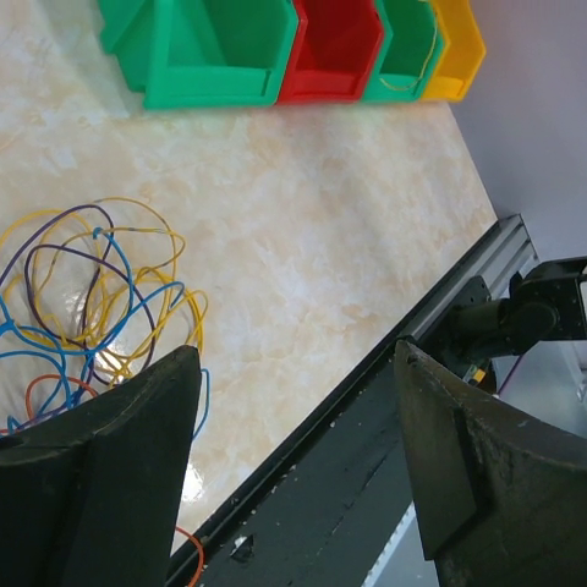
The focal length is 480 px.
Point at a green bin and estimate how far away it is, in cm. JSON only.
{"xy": [195, 54], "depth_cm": 38.1}
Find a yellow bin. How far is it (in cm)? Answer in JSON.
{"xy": [461, 60], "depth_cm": 61.8}
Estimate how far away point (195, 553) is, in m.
0.300
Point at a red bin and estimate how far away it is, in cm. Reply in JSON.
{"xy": [339, 37], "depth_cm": 45.8}
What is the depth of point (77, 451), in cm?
7.0
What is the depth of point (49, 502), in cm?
6.1
